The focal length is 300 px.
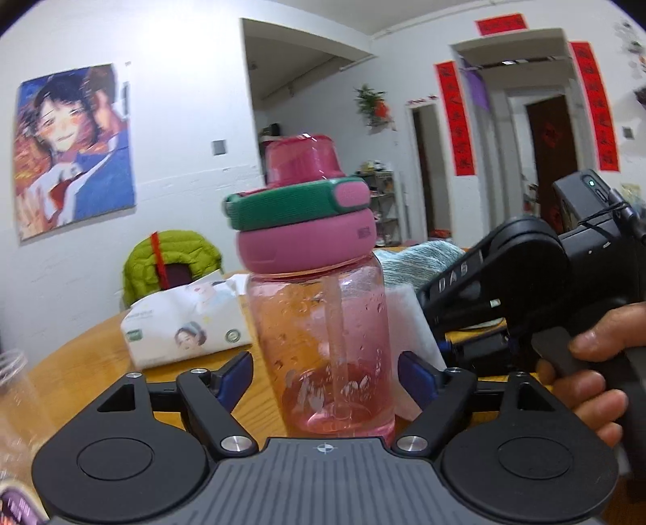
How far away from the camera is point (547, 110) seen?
8.857 feet

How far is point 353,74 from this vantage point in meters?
2.780

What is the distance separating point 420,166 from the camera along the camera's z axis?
2705mm

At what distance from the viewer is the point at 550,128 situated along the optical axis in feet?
9.182

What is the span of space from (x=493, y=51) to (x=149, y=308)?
3.410m

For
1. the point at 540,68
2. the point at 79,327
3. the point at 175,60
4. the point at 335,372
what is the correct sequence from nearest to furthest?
the point at 335,372
the point at 79,327
the point at 175,60
the point at 540,68

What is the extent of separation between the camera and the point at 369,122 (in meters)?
2.890

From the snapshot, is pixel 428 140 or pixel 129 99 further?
pixel 428 140

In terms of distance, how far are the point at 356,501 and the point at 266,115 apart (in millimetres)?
4569

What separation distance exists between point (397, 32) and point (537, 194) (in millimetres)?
2887

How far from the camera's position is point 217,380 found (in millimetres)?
102

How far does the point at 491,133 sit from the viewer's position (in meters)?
2.816

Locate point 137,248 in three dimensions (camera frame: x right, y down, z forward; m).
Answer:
(-0.925, -0.165, 1.252)

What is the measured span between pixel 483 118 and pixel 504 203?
44.54 inches

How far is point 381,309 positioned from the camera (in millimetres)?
122

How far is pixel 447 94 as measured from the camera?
222.9 cm

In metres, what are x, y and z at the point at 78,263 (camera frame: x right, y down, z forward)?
(-1.240, -0.097, 1.119)

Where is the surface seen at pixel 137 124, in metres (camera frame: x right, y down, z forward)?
(-1.029, -0.861, 1.231)

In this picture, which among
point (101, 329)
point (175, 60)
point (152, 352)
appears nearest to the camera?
point (152, 352)

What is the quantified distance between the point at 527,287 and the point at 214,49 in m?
2.186

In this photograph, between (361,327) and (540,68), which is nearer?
(361,327)

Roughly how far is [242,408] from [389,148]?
310.0 cm

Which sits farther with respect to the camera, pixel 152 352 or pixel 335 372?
pixel 152 352
